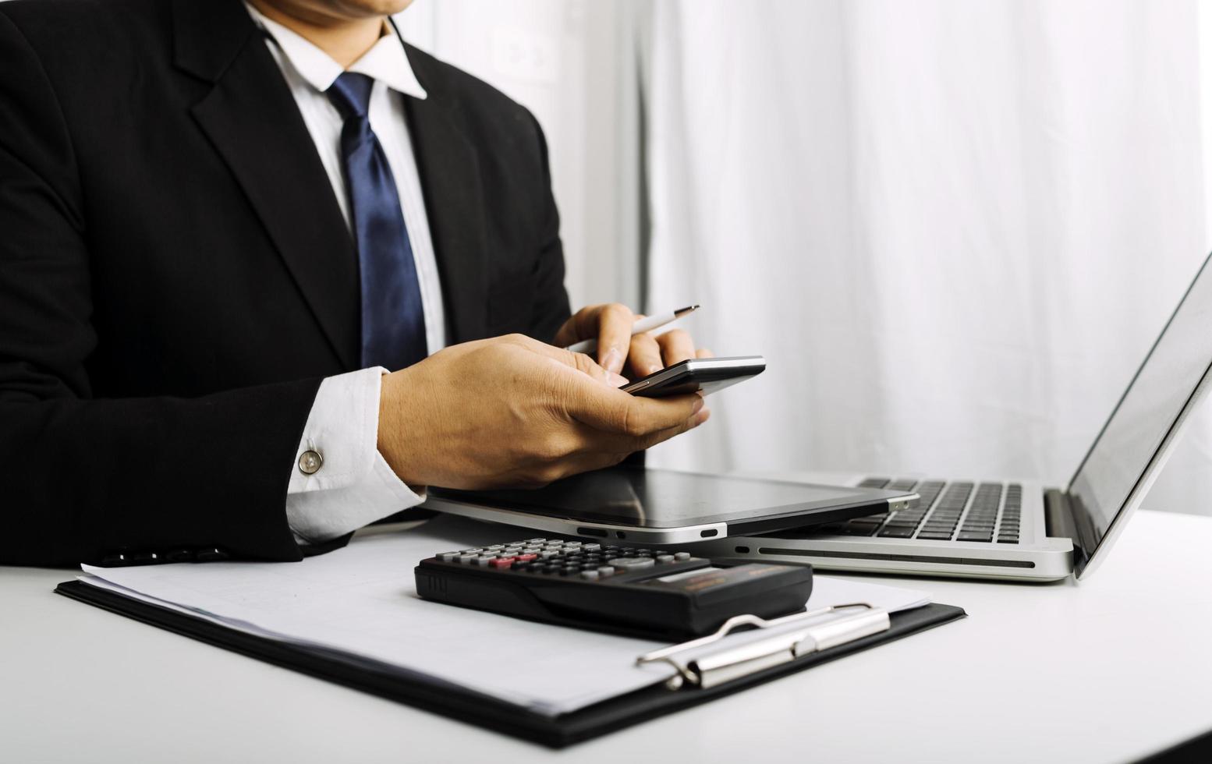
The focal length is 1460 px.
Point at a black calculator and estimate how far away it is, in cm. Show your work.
Location: (612, 586)
Opposite edges: (416, 575), (809, 593)
Span in the image = √((809 - 416)² + (593 - 575)²) = 393 px
Real span ≈ 15.9 cm
Distance = focal length · real span / span in the image = 1460 · 15.9 / 393 = 59.1 cm
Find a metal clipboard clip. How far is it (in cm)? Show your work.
Location: (763, 648)
Opposite edges: (638, 665), (887, 614)
Span in the image = √((887 - 638)² + (665 - 614)²) = 254 px
Real span ≈ 9.6 cm
Distance = focal length · real span / span in the image = 1460 · 9.6 / 254 = 55.2 cm
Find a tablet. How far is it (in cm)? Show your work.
Location: (667, 506)
Opposite edges: (427, 506), (914, 503)
Span in the image = √((914 - 427)² + (506 - 503)²) = 487 px
Real span ≈ 27.0 cm
Distance = focal length · real span / span in the image = 1460 · 27.0 / 487 = 80.9 cm
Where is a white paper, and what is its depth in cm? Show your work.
Location: (415, 626)
Opposite edges: (81, 578), (923, 602)
Span in the image = √((923 - 81)² + (602 - 578)²) = 842 px
Real span ≈ 35.4 cm
Distance = focal length · real span / span in the image = 1460 · 35.4 / 842 = 61.4 cm
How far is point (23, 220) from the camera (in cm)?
95.7
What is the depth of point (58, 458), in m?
0.799
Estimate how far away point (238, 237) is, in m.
1.076
